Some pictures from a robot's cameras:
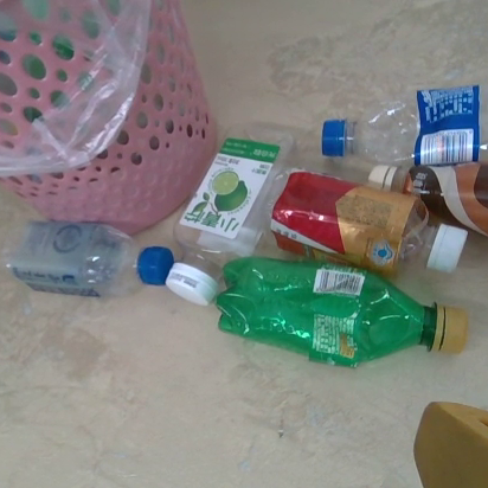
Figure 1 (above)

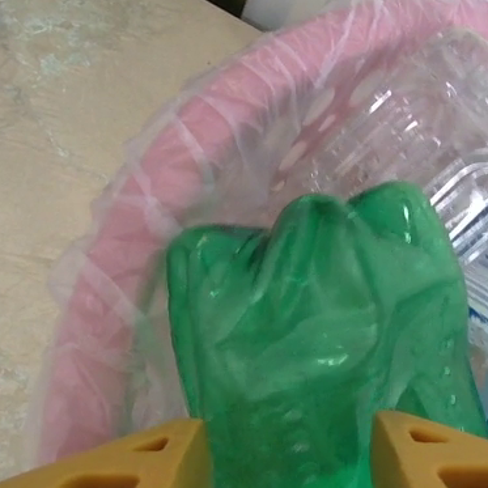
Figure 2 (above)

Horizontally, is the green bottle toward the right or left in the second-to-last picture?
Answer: right
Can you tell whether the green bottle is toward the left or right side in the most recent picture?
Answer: right
